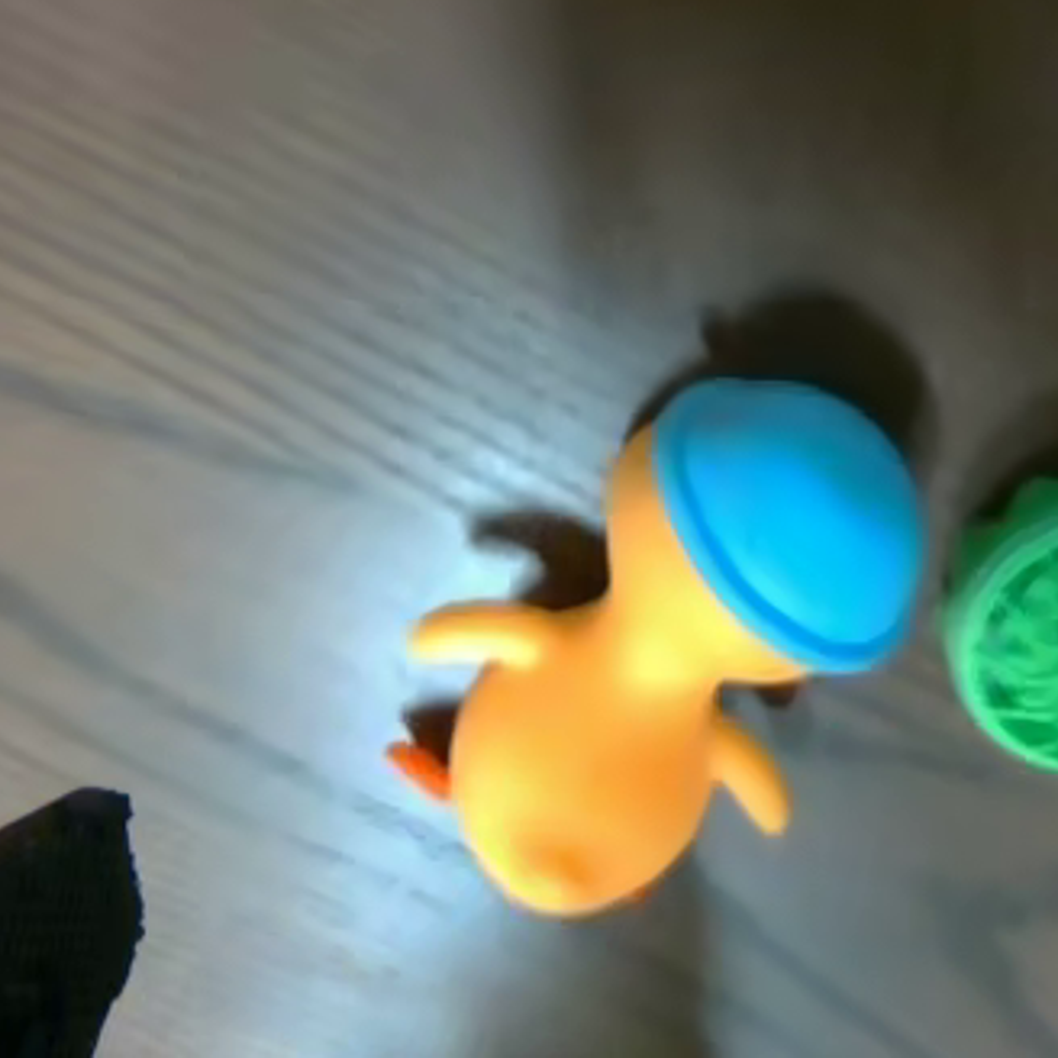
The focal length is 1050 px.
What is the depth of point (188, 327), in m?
0.203
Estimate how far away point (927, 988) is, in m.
0.238
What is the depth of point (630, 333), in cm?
19.7
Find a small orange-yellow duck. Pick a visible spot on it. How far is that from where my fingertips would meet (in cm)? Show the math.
Where the fingertips would meet: pixel (609, 850), depth ≈ 9.5 cm
Small orange-yellow duck: pixel (766, 546), depth ≈ 15.8 cm
Ahead = object depth - fingertip depth = 15.8 - 9.5 = 6.3 cm
Right of the fingertips ≈ 2.3 cm
Down from the fingertips ≈ -2.4 cm
Straight-line distance = √(ahead² + right² + down²) = √(6.3² + 2.3² + (-2.4)²) = 7.1 cm
